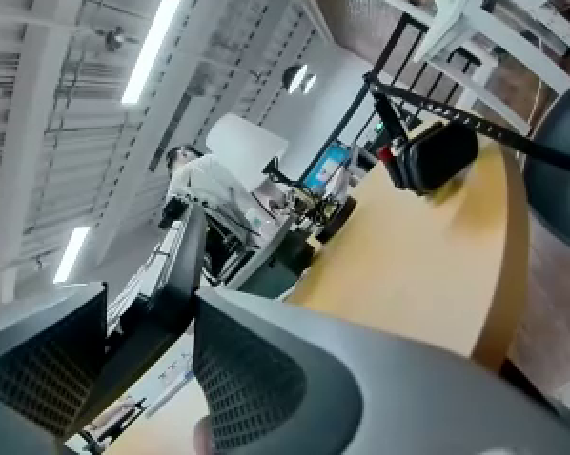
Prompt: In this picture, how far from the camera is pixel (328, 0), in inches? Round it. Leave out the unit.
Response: 127

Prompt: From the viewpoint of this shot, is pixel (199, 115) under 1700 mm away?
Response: Nope.

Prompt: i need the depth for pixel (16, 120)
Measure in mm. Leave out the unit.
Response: 1380

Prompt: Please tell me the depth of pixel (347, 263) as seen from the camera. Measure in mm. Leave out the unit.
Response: 458

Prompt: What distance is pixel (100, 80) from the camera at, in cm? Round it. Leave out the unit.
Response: 199

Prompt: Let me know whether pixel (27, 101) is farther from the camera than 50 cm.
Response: Yep.

